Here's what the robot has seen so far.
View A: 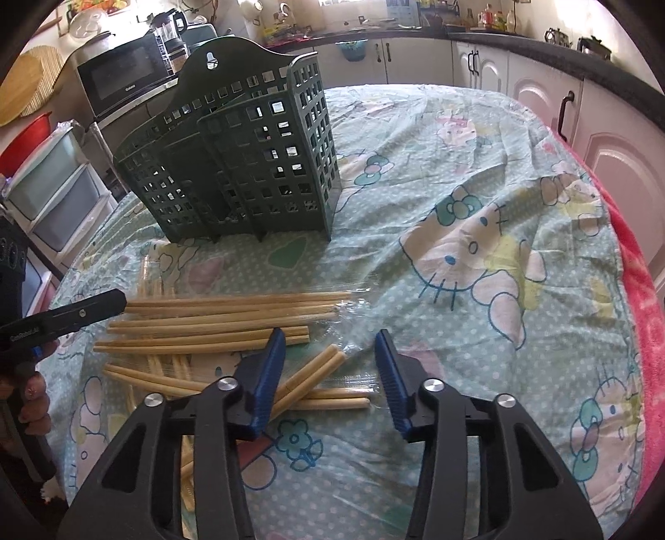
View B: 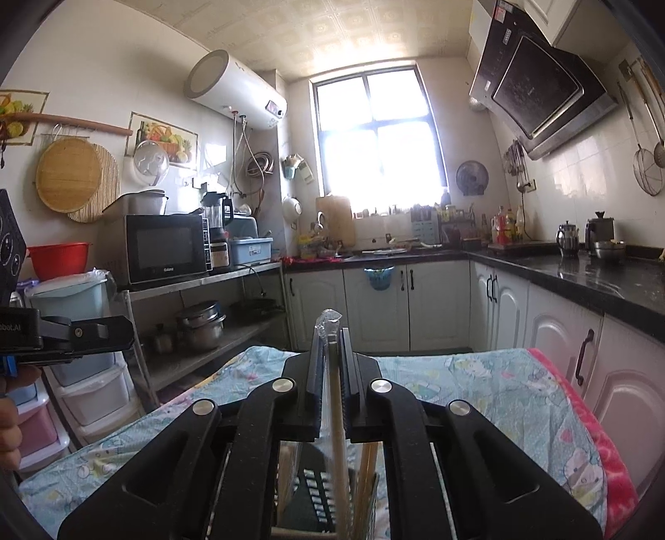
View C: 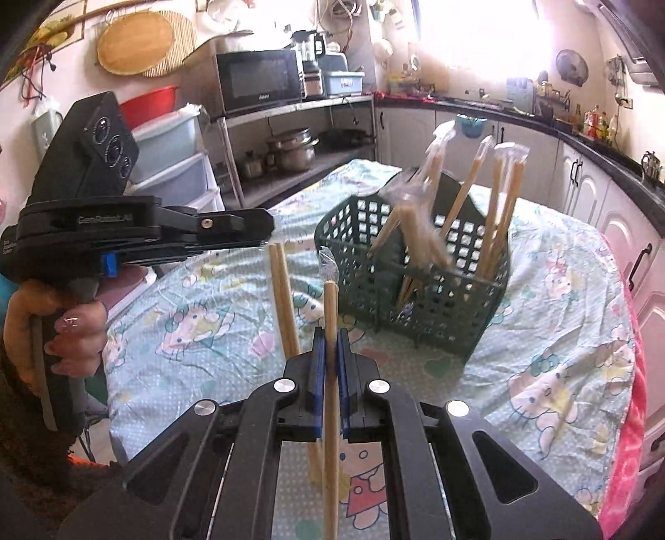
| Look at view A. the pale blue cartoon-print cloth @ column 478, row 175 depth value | 0.187 m. |
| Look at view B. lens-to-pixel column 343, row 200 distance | 2.130 m. |
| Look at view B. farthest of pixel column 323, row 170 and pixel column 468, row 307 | Pixel column 323, row 170. |
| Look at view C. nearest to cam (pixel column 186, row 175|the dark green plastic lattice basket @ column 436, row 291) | The dark green plastic lattice basket @ column 436, row 291. |
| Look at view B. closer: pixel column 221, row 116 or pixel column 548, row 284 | Pixel column 548, row 284. |
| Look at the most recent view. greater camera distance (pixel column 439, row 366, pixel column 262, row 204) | Pixel column 262, row 204. |
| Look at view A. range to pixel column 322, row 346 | 0.131 m. |
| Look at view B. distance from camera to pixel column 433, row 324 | 1.517 m. |
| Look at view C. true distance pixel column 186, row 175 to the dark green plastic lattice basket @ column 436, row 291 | 0.865 m. |
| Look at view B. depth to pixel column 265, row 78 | 1.918 m. |
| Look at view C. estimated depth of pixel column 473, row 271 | 0.239 m. |
